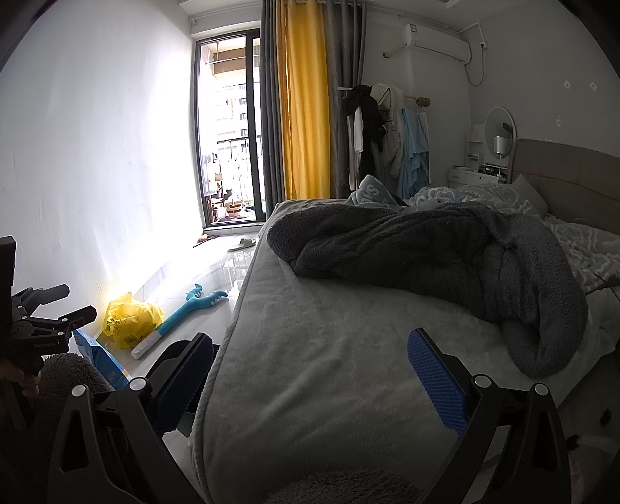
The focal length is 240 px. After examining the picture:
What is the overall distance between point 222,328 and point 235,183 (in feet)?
8.66

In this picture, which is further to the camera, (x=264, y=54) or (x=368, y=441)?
(x=264, y=54)

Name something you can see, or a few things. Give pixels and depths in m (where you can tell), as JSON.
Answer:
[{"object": "yellow bag", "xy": [130, 320], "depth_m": 0.866}, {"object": "white tube", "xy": [146, 345], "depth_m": 0.875}, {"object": "blue packet", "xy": [101, 359]}]

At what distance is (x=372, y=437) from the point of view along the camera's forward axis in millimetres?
203

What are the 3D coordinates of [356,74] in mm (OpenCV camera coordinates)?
(438, -1692, 1827)

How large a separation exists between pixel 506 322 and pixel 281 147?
6.747 feet

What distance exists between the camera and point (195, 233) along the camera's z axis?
2263mm

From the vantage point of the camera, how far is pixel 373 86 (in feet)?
5.88

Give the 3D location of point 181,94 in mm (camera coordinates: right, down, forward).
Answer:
(-1233, -1536, 1729)

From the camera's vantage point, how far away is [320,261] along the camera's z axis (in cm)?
51.9

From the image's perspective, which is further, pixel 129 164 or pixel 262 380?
pixel 129 164

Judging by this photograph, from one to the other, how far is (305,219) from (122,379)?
2.800ft

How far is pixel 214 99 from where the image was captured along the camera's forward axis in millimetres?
2240

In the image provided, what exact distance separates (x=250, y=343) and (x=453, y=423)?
0.34 meters

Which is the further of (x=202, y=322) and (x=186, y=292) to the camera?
(x=186, y=292)

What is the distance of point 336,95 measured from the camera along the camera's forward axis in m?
1.85

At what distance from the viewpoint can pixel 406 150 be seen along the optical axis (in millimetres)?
1941

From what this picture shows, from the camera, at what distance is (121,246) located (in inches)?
42.83
